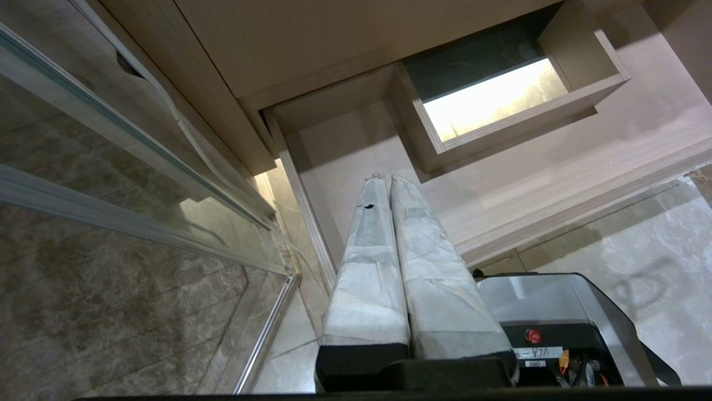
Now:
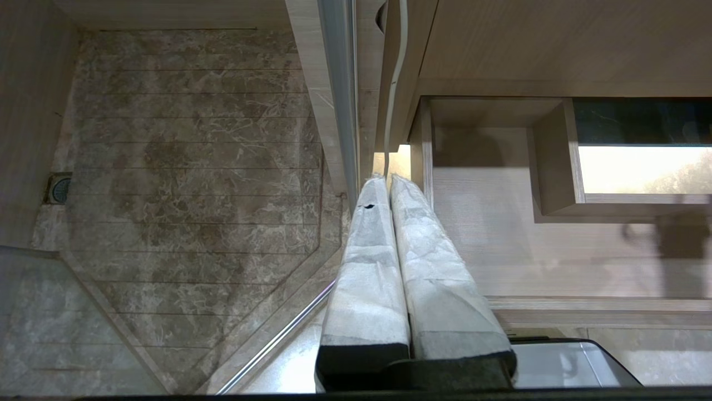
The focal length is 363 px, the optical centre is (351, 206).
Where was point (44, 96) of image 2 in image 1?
out of view
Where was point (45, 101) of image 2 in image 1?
out of view
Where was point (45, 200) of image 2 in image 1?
out of view
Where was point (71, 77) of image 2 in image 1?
out of view
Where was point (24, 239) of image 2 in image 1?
out of view
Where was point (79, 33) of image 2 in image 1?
out of view
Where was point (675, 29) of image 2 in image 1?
out of view
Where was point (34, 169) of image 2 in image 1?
out of view
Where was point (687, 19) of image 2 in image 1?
out of view
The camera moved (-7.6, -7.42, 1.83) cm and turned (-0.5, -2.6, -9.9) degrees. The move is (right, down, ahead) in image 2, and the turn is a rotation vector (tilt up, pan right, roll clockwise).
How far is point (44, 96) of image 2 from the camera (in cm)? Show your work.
Match in image 1: out of view, so can't triangulate
Depth by eye: about 105.1 cm
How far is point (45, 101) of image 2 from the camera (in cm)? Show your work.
Match in image 1: out of view, so can't triangulate
Depth by eye: about 105.5 cm
